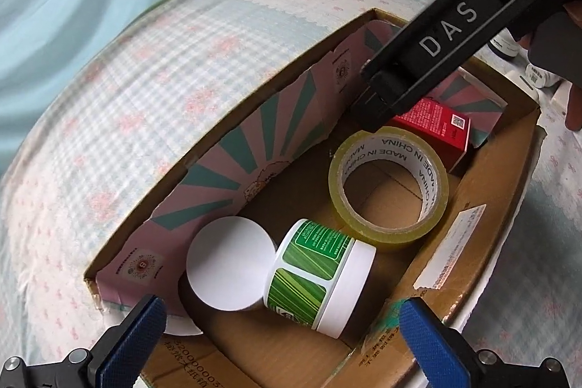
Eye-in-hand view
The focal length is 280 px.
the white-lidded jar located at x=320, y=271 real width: 57 mm.
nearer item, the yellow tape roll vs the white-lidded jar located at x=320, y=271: The white-lidded jar.
